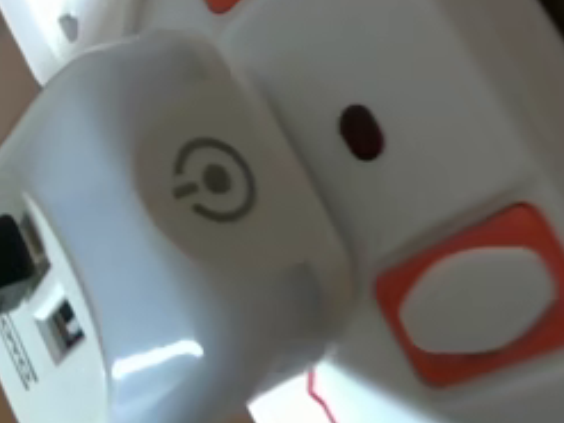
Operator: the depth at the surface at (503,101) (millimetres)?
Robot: It's about 84 millimetres away.
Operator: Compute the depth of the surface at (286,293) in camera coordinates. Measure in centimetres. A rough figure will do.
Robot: 8 centimetres.
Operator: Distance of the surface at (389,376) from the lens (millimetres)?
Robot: Close to 98 millimetres.
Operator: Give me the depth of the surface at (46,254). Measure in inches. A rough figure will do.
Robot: It's 3 inches away.
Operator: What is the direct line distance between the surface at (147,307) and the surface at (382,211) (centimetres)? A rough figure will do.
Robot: They're about 3 centimetres apart.
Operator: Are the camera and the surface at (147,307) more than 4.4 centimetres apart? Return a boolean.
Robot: True
